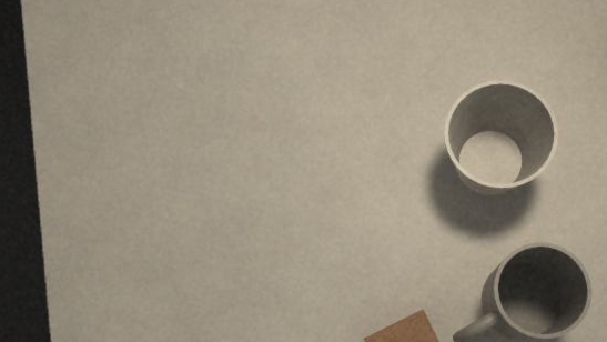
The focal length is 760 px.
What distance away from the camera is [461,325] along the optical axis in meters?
0.640

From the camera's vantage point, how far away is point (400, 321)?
0.619 metres

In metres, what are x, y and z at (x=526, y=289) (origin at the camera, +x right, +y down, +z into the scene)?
(0.189, 0.100, 0.636)

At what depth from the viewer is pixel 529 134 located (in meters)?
0.631

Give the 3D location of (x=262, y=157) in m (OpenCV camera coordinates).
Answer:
(-0.037, -0.013, 0.701)

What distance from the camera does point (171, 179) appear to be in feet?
2.325

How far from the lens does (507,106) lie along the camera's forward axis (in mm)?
623

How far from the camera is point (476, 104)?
0.620m

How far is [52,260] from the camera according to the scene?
2.319ft

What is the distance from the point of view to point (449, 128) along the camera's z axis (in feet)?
1.959

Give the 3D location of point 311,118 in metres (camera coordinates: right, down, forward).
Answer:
(0.007, -0.048, 0.703)

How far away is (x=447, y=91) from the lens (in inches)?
27.18
